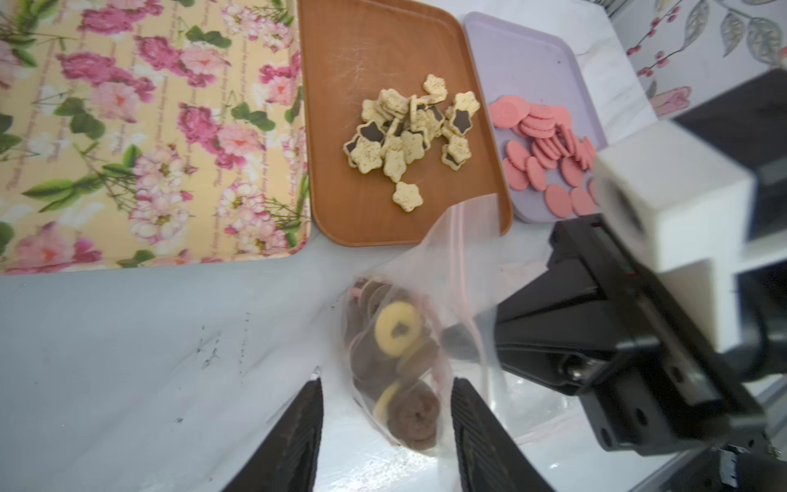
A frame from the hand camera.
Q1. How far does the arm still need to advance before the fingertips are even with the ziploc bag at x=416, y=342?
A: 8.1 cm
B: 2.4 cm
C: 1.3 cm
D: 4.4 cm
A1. D

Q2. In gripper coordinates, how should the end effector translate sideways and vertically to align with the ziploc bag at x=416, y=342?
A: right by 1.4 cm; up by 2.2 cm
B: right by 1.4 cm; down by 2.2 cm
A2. B

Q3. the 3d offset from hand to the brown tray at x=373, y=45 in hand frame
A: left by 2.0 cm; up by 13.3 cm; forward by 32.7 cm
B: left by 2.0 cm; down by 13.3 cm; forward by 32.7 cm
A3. A

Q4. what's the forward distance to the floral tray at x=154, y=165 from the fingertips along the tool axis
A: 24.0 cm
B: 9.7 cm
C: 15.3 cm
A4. C

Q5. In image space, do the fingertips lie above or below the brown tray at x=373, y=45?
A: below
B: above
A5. A

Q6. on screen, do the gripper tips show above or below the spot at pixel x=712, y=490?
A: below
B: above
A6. B

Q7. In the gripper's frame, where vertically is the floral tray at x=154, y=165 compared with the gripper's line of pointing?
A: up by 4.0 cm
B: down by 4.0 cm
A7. A

